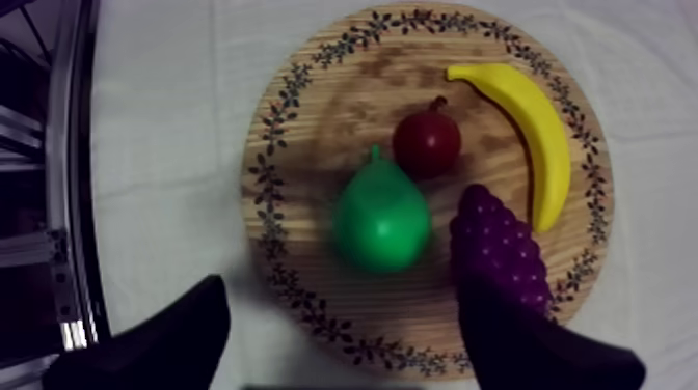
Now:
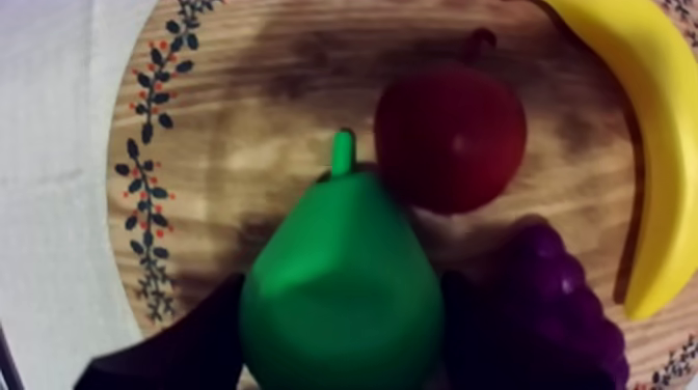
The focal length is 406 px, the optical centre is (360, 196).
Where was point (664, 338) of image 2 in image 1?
[567, 249]
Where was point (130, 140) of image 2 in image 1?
[259, 154]
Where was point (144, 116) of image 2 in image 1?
[268, 141]
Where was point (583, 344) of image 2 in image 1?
[507, 228]
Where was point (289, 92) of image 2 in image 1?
[347, 131]
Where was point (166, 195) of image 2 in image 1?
[282, 183]
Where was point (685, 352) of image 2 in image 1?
[584, 258]
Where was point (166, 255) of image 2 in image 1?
[282, 217]
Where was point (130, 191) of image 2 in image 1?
[259, 182]
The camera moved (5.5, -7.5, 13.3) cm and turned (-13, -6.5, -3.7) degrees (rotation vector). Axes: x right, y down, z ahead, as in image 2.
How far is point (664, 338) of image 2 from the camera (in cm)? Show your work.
Match in image 1: (567, 249)
Lens distortion: too large to triangulate
Depth by eye ≈ 13.8 cm
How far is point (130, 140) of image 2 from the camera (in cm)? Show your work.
Match in image 1: (259, 154)
Lens distortion: too large to triangulate
Depth by eye ≈ 14.2 cm
